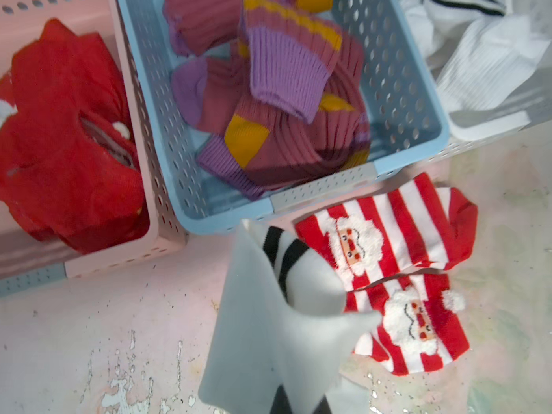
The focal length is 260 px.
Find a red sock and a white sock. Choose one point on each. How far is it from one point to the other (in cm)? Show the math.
Red sock: pixel (417, 342), depth ≈ 23.7 cm
White sock: pixel (498, 54), depth ≈ 21.7 cm
Offset in the image plane ≈ 23.5 cm
Depth offset = 23.7 - 21.7 = 2.0 cm
Total distance = sqrt(offset in the image plane^2 + depth offset^2) = sqrt(23.5^2 + 2.0^2) = 23.6 cm
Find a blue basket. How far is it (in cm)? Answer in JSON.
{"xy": [409, 120], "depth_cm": 23.1}
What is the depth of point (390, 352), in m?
0.239
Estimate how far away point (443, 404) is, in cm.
25.1
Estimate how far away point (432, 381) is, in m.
0.254
